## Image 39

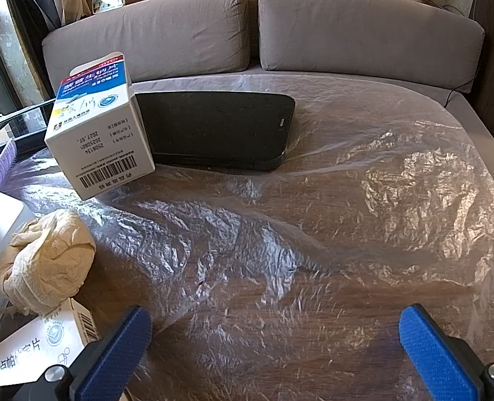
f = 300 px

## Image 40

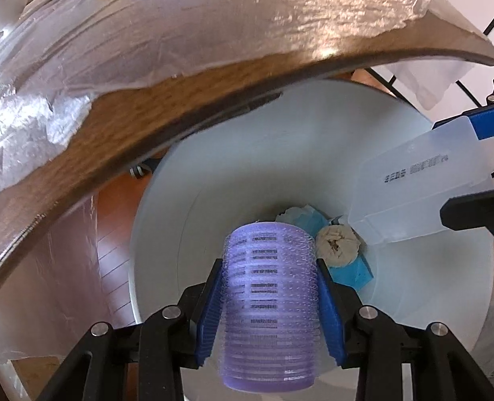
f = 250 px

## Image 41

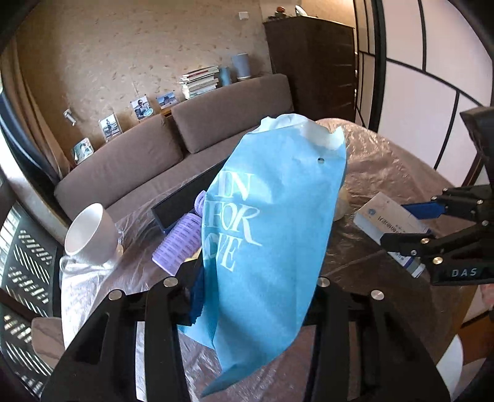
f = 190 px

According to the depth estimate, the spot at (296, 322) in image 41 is 2.6 inches from the camera.
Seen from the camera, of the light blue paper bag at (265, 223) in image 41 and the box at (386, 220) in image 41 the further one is the box.
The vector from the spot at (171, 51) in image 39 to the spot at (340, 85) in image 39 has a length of 37.9 inches.
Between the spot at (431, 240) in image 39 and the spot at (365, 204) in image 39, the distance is 2.0 inches.
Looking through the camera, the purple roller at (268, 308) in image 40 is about 3.6 inches away.
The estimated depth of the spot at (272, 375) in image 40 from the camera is 3.1 inches.
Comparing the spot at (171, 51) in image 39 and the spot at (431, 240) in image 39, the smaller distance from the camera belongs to the spot at (431, 240) in image 39.
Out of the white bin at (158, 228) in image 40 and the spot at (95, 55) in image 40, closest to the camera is the spot at (95, 55) in image 40.
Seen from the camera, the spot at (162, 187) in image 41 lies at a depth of 41.2 inches.
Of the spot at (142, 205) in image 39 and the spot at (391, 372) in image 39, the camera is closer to the spot at (391, 372) in image 39.
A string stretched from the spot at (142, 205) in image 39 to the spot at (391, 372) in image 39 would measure 7.5 inches.
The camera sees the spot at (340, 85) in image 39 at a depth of 12.0 inches.
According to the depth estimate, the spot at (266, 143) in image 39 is 9.0 inches from the camera.
